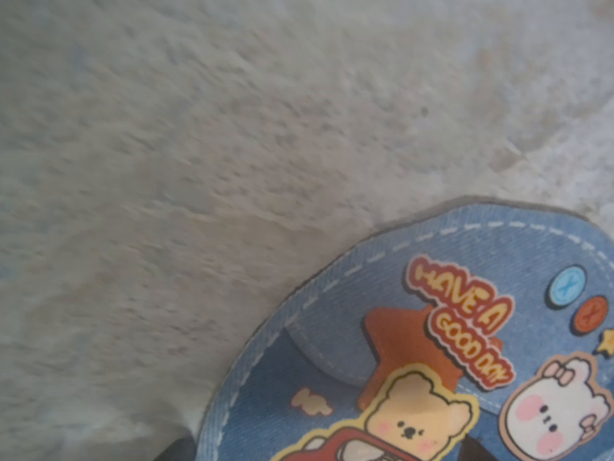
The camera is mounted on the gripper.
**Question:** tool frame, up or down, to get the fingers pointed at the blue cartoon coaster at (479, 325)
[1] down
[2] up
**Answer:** 2

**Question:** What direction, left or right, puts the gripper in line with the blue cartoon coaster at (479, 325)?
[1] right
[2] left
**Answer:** 1

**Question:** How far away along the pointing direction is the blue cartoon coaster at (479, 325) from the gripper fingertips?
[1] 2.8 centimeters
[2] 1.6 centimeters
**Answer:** 2

